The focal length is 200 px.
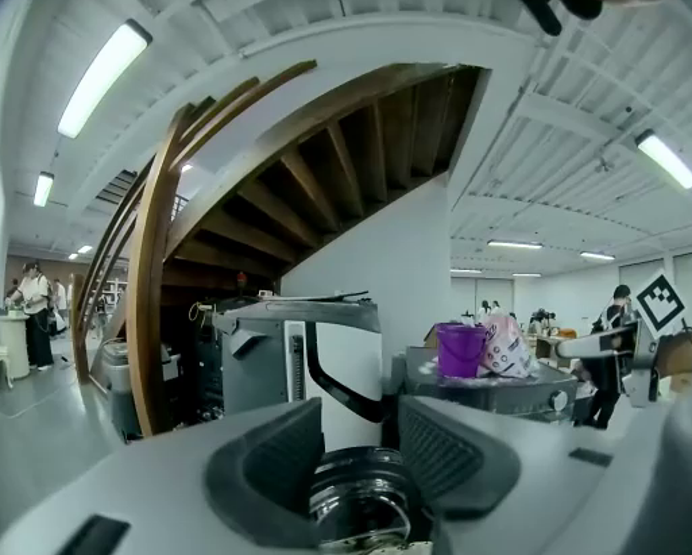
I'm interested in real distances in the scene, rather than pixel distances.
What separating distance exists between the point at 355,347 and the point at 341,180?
1.134 m

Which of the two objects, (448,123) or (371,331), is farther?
(448,123)

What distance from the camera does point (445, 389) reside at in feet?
1.595

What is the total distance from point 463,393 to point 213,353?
154.8 centimetres

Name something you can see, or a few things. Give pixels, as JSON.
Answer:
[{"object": "door", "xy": [356, 497]}]

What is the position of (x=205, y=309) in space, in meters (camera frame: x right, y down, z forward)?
(-1.021, 0.215, 1.308)

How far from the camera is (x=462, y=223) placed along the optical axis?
3.210 meters

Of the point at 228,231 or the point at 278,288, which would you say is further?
the point at 278,288

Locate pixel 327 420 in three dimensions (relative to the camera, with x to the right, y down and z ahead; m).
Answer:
(-0.073, 0.510, 0.623)

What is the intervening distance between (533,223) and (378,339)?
3.682 m

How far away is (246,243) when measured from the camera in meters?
1.326

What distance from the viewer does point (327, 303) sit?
78.5 cm

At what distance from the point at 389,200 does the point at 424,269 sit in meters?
0.754

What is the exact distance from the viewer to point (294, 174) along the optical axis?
3.463 feet

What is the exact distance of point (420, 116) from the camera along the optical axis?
3.851 feet

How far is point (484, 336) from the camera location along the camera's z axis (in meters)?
0.566

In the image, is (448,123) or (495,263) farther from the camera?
(495,263)

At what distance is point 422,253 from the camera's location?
1895 millimetres
